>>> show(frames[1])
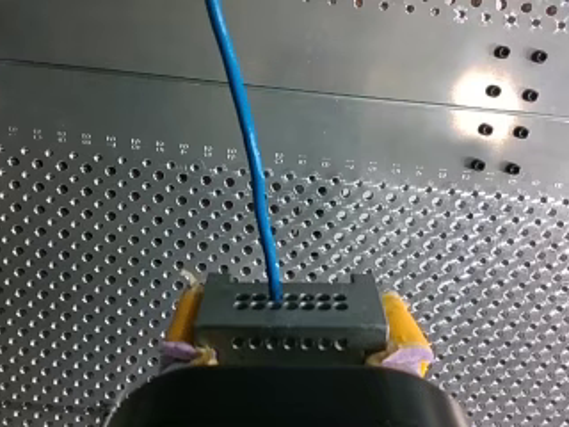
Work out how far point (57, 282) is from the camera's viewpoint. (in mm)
480mm

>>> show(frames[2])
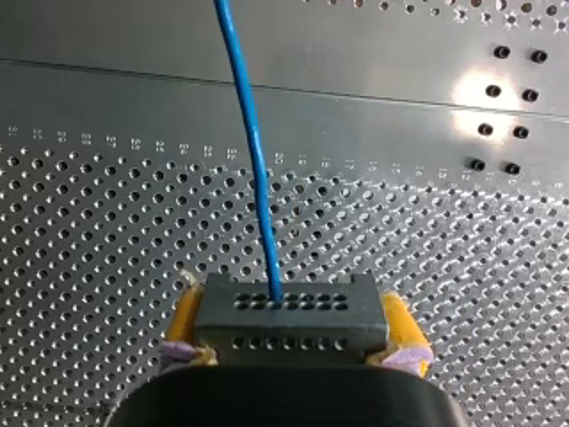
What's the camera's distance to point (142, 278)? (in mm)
480mm

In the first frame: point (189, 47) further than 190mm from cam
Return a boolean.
true

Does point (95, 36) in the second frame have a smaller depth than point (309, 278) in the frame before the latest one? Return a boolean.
true

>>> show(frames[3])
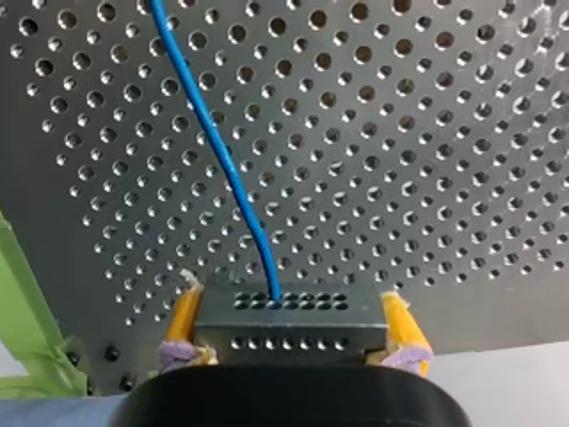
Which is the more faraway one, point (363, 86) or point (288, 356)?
point (363, 86)

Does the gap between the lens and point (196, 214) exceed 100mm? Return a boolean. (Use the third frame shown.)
true

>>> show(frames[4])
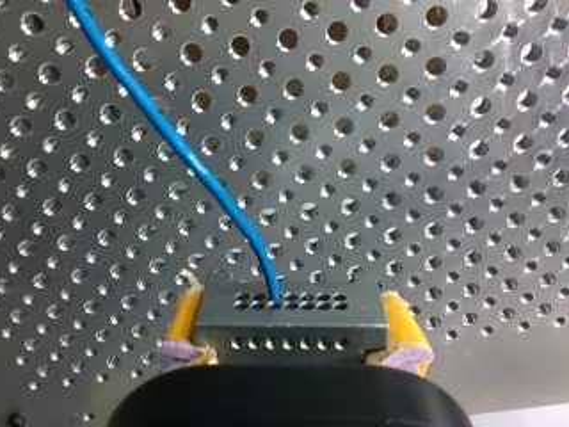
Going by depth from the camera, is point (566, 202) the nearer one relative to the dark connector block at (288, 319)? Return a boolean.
false

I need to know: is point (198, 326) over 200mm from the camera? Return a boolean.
false

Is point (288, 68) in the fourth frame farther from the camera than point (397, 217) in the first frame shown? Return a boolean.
false

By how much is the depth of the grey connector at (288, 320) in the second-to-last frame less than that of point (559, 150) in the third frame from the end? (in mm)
337mm

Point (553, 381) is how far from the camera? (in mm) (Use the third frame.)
399mm

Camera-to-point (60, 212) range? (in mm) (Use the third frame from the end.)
464mm

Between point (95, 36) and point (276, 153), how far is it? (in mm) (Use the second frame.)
168mm

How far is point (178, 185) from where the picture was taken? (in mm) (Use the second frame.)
456mm

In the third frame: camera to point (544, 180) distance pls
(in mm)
308mm

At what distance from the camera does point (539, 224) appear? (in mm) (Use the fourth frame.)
268mm

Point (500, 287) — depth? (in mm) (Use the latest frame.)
285mm

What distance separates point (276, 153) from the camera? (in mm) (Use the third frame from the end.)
449mm

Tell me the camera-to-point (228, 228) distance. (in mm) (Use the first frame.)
472mm

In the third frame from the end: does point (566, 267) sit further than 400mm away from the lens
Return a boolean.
true

